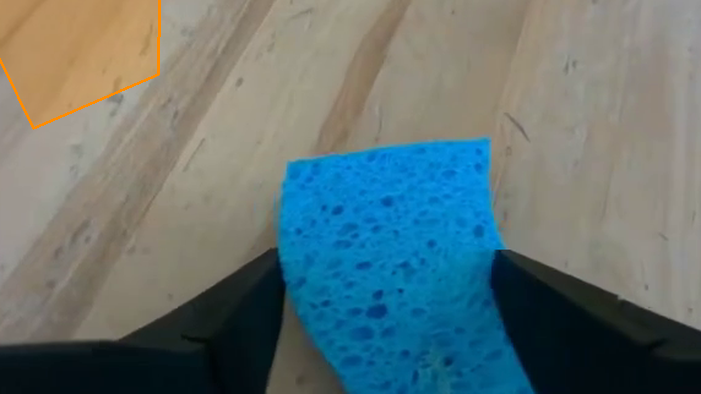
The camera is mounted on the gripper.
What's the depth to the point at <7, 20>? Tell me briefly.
Approximately 13.6 cm.
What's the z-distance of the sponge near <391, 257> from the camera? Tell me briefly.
About 9.9 cm from the camera.
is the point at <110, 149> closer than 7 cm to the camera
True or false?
false
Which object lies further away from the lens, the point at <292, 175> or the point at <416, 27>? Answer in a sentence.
I think the point at <416, 27>.
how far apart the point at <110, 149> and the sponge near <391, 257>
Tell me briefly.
Roughly 9.5 cm.
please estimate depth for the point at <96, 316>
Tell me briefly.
Maybe 11.2 cm.
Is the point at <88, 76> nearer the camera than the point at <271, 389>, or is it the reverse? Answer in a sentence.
I'd say the point at <271, 389>.
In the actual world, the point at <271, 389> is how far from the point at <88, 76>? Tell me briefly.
Approximately 11.7 cm.
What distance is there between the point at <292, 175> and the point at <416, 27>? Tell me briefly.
Just about 8.4 cm.
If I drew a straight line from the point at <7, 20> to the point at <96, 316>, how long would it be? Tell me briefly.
Close to 10.7 cm.
